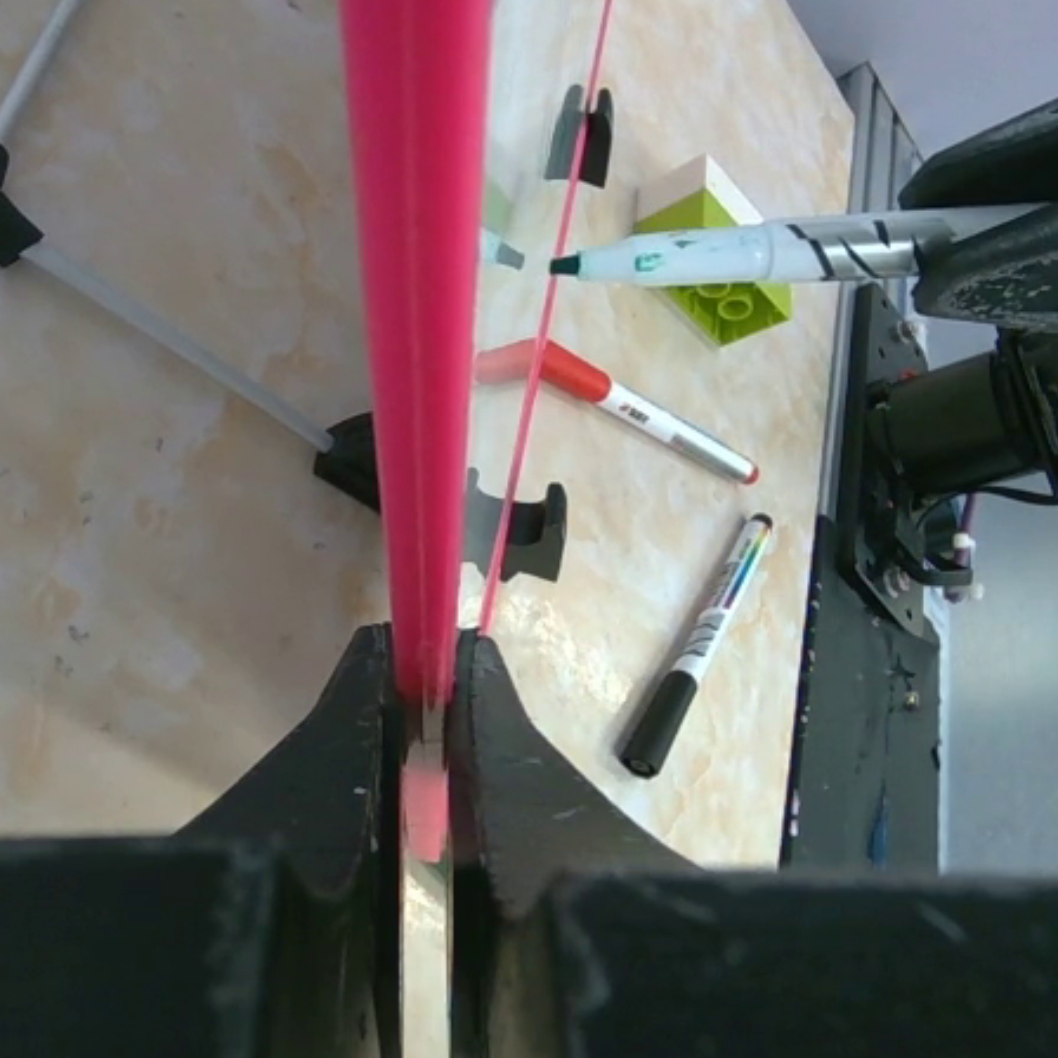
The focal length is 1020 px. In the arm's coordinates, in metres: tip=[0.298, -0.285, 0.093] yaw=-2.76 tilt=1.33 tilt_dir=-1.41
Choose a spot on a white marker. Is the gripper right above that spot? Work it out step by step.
White marker: pixel (846, 246)
Going straight down, the gripper lands at: (153, 734)
Offset right in the image: about 0.039 m
Offset up in the image: about 0.063 m
Image right, in the arm's axes = (cos(yaw), sin(yaw)) = (cos(-2.76), sin(-2.76)) = (-0.928, -0.372)
Image up, in the arm's axes = (-sin(yaw), cos(yaw)) = (0.372, -0.928)
Move = offset right * image right + offset up * image up = 0.039 * (-0.928, -0.372) + 0.063 * (0.372, -0.928) = (-0.013, -0.073) m
Goal = tip + move = (0.298, -0.285) + (-0.013, -0.073) = (0.285, -0.358) m
Distance to move = sqrt((-0.013)^2 + (-0.073)^2) = 0.074 m
Lined up (within 0.02 m)? 0.074 >= 0.02, so no
